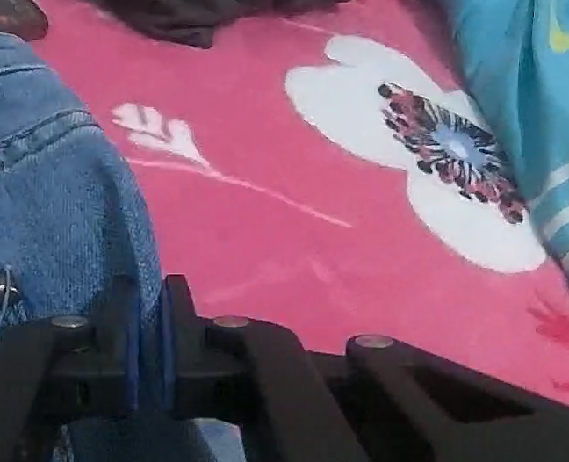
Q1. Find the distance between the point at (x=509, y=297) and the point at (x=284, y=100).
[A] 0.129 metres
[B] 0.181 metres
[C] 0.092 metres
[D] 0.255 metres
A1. [B] 0.181 metres

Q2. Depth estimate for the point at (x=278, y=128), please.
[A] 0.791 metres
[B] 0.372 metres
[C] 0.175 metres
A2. [B] 0.372 metres

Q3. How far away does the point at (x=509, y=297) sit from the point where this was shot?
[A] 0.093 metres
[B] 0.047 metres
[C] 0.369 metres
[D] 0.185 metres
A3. [C] 0.369 metres

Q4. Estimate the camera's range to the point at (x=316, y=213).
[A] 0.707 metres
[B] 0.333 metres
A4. [B] 0.333 metres

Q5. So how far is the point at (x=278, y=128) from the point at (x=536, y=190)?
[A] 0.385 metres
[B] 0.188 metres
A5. [B] 0.188 metres

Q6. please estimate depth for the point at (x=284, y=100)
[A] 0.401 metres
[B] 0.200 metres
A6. [A] 0.401 metres

